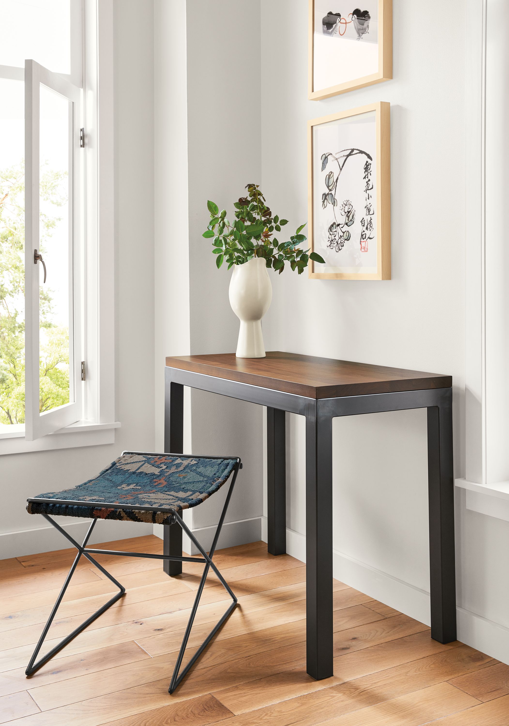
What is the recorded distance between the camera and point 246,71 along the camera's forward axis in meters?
2.88

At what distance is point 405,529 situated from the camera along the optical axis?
7.34ft

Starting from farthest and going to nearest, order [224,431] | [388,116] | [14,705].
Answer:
[224,431]
[388,116]
[14,705]

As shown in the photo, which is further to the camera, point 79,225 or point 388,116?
point 79,225

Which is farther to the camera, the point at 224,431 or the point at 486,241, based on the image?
the point at 224,431

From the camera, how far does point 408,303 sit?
2.19m

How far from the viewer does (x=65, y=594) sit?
2439 millimetres

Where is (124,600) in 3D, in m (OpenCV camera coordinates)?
(-0.47, 0.86, 2.38)

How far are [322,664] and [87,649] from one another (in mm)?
732

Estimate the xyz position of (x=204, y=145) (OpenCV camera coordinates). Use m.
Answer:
(-0.21, -0.93, 2.80)

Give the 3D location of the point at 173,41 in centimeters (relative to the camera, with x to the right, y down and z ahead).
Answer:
(-35, -139, 284)

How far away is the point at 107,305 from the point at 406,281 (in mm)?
1410

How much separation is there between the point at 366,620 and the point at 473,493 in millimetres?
613

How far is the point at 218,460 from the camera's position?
2285mm

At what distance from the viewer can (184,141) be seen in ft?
9.13

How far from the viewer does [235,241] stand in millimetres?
2459

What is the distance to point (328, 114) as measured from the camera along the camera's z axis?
8.16 feet

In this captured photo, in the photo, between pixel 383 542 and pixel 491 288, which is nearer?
pixel 491 288

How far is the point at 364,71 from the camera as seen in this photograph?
7.47 feet

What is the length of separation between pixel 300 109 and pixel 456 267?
108 cm

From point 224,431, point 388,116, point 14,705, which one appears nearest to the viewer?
point 14,705

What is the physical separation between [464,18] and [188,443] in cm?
186

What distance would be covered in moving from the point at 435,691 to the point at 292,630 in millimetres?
514
